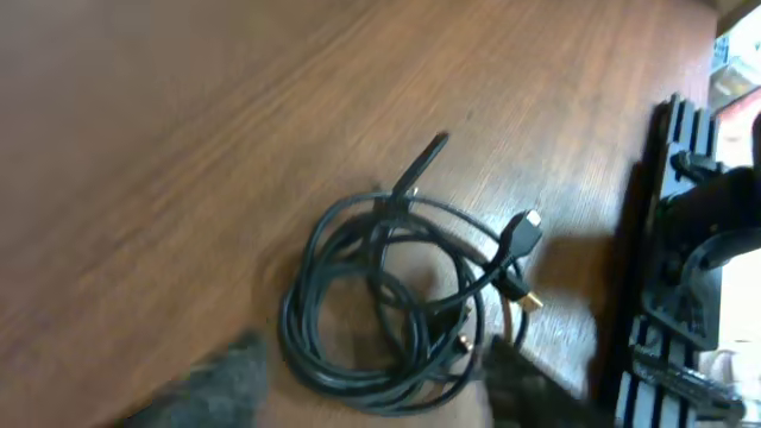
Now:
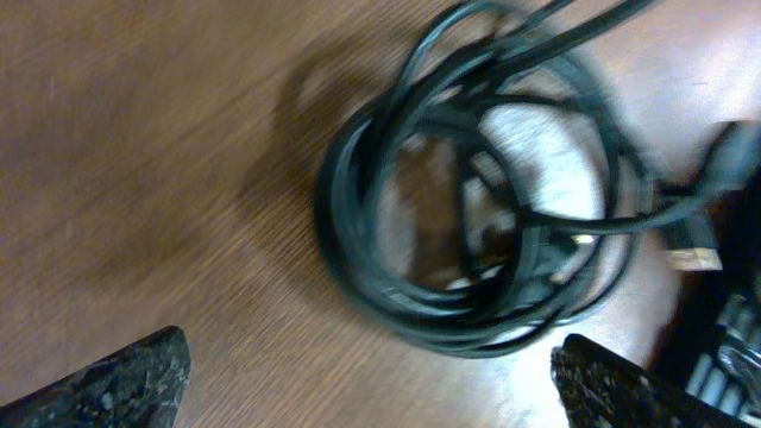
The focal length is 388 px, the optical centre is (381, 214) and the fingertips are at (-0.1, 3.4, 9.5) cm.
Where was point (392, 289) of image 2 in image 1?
[336, 377]
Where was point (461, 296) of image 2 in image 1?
[383, 370]
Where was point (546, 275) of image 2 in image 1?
[455, 339]
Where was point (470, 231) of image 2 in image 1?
[392, 329]
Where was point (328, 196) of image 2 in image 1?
[284, 329]
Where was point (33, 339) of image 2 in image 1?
out of view
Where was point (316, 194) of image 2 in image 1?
[280, 329]
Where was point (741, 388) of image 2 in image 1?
[674, 394]
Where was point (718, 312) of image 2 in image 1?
[628, 335]
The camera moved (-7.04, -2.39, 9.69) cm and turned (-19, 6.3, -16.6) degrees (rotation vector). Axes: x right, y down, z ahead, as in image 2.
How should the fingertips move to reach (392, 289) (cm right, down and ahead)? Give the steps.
Same point in image 1: (336, 377)
Lens distortion: small
With the camera's turn undone = (336, 377) rotated by (19, -6.3, 16.6) degrees = (272, 219)
Disparity in x = 272 - 392 = -120 px
Pixels from centre = 272 - 381 = -109 px
Depth = (focal length * move right - pixels from centre * move ahead) / disparity = (388 * (-7.04) - (-109) * 9.69) / (-120) = (-2731.52 - (-1056.21)) / (-120) = -1675.31 / (-120) = 14.0 cm
Right of the camera = (x - centre x) * depth / focal length = (392 - 381) * 14.0 / 388 = 0.4 cm
Down from the camera = (y - centre y) * depth / focal length = (289 - 214) * 14.0 / 388 = 2.7 cm
Offset = (right, down, depth) - fingertips = (0.4, 2.7, 14.0) - (-0.1, 3.4, 9.5) = (0.5, -0.7, 4.5) cm
If I closed now, would that point be between the fingertips? no
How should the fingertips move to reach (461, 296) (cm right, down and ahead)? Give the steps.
Same point in image 1: (383, 370)
Lens distortion: small
With the camera's turn undone = (383, 370) rotated by (19, -6.3, 16.6) degrees = (318, 225)
Disparity in x = 318 - 461 = -143 px
Pixels from centre = 318 - 381 = -63 px
Depth = (focal length * move right - pixels from centre * move ahead) / disparity = (388 * (-7.04) - (-63) * 9.69) / (-143) = (-2731.52 - (-610.47)) / (-143) = -2121.05 / (-143) = 14.8 cm
Right of the camera = (x - centre x) * depth / focal length = (461 - 381) * 14.8 / 388 = 3.1 cm
Down from the camera = (y - centre y) * depth / focal length = (296 - 214) * 14.8 / 388 = 3.1 cm
Offset = (right, down, depth) - fingertips = (3.1, 3.1, 14.8) - (-0.1, 3.4, 9.5) = (3.2, -0.3, 5.3) cm
If I closed now, would that point be between the fingertips? no
